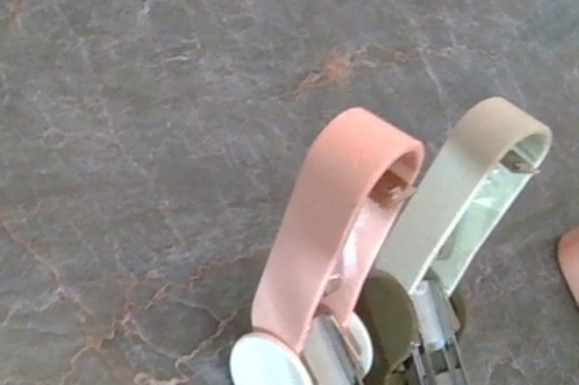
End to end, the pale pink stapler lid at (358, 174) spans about 5.5 cm.
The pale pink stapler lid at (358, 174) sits 12.4 cm from the camera.
